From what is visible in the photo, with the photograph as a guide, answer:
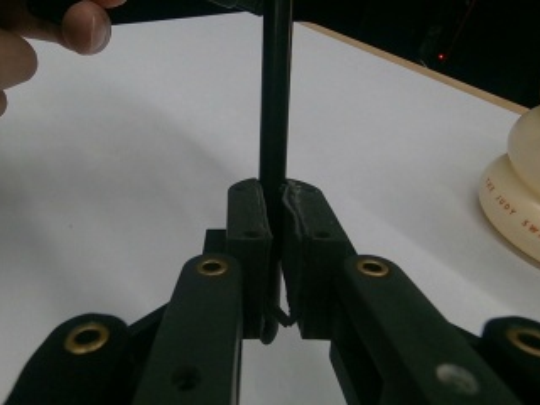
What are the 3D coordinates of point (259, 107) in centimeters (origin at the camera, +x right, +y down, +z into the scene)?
(-1.0, -8.0, 30.9)

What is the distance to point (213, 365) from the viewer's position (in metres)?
0.049

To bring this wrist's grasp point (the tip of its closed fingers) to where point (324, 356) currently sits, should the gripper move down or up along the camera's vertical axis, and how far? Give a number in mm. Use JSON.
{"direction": "down", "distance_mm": 53}

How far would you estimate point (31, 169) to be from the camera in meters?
0.205

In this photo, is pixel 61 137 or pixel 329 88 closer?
pixel 61 137

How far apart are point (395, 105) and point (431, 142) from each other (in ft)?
0.217

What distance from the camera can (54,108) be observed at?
26.0cm

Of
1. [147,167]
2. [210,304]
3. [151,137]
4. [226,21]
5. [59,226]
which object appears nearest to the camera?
[210,304]

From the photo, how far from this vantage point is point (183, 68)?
1.154 ft

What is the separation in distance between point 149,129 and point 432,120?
0.248 metres

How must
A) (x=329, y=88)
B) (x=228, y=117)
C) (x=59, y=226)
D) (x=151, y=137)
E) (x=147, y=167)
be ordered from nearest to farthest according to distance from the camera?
(x=59, y=226) → (x=147, y=167) → (x=151, y=137) → (x=228, y=117) → (x=329, y=88)

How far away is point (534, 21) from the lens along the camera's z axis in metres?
1.394

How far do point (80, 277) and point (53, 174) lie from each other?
82mm

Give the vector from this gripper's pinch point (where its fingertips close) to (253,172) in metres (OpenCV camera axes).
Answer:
(-0.011, -0.027, 0.123)

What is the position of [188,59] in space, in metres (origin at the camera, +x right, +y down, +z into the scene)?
(-0.084, -0.146, 0.369)

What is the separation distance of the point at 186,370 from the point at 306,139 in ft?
0.801

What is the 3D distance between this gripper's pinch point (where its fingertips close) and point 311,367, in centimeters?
6.6

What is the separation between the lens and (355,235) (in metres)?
0.206

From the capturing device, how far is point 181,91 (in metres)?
0.311

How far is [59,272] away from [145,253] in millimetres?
38

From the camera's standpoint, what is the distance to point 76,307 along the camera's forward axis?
145mm

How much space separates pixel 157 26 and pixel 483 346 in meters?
0.483

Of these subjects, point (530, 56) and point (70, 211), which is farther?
point (530, 56)

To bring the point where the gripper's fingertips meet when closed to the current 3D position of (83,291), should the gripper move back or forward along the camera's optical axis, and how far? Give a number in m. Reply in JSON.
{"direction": "forward", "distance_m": 0.039}

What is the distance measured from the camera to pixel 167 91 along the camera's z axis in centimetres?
30.7

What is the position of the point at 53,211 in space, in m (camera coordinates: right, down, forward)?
(-0.114, 0.005, 0.183)

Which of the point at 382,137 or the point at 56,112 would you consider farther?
the point at 382,137
